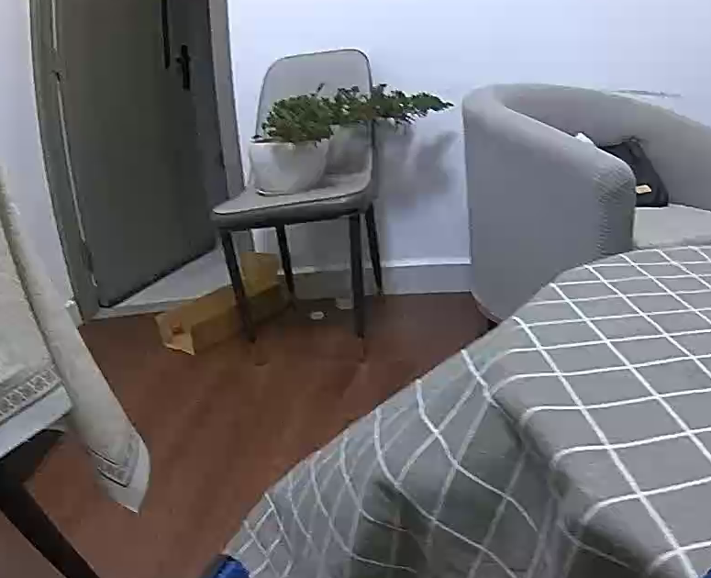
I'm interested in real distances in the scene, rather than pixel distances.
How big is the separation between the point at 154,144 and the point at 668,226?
2.20m

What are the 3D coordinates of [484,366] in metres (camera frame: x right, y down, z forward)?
(0.073, 0.043, 0.309)

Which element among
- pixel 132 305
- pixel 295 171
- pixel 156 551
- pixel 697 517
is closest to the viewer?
pixel 697 517

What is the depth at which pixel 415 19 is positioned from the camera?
5.188 ft

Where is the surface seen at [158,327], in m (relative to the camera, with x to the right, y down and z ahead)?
(-0.708, 0.112, 1.934)

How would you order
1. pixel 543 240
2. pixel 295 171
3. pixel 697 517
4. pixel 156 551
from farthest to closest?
1. pixel 295 171
2. pixel 543 240
3. pixel 156 551
4. pixel 697 517

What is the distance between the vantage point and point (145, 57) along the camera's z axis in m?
2.35

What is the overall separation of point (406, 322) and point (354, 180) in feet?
1.45

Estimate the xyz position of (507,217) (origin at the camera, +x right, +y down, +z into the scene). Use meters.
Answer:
(0.320, -0.159, 1.179)

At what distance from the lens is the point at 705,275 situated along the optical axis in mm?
386

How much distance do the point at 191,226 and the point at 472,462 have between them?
8.667 ft

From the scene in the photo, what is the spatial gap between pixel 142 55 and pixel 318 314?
62.09 inches

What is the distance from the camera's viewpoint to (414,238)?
181.2 centimetres

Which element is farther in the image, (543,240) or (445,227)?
(445,227)

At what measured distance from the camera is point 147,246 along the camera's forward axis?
2496mm

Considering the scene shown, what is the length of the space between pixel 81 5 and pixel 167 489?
203.0cm

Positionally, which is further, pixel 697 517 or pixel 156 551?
pixel 156 551

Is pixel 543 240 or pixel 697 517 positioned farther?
pixel 543 240

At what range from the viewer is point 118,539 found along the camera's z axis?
3.051ft

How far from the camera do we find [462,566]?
0.995ft

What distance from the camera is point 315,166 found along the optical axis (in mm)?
1469

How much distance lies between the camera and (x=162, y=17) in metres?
2.39

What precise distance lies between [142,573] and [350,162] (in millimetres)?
1175
